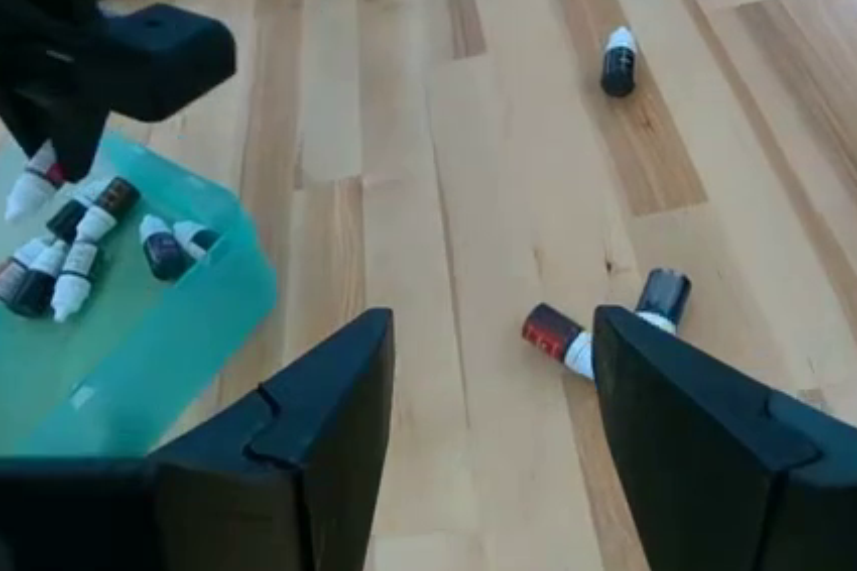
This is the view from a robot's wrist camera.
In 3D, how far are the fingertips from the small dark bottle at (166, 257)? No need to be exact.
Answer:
30cm from the fingertips.
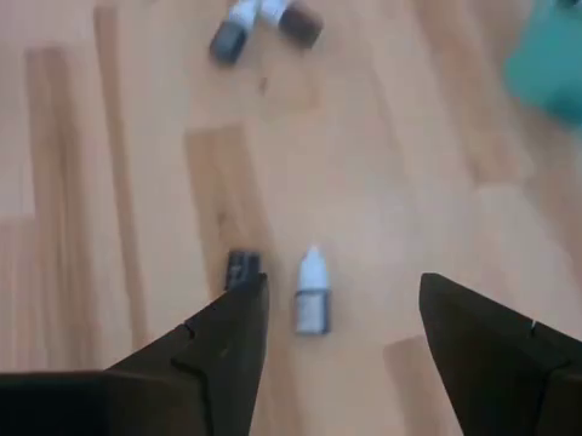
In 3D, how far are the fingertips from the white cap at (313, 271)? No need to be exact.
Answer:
11cm from the fingertips.
